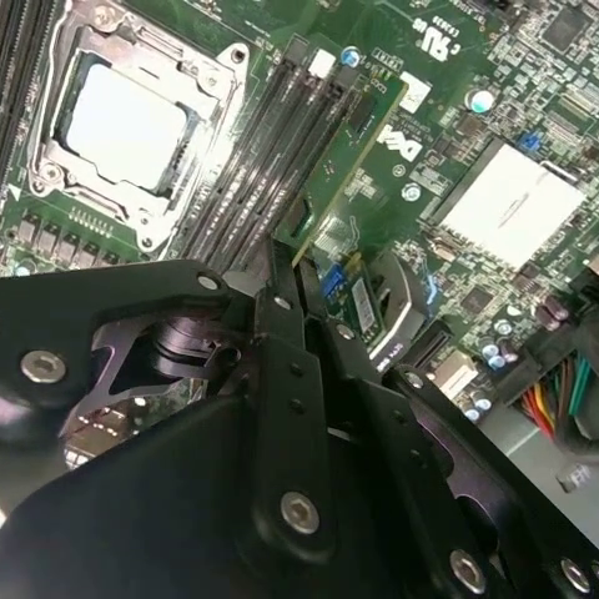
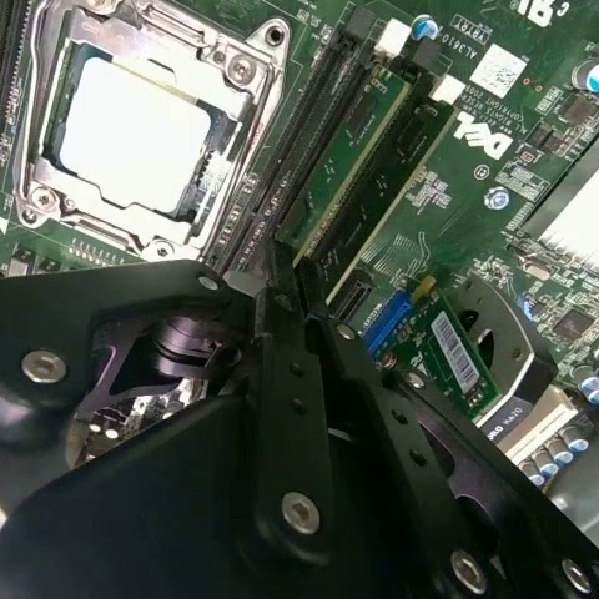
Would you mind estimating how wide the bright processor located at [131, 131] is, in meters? Approximately 0.044 m
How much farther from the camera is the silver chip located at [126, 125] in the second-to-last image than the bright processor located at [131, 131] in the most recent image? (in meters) 0.045 m
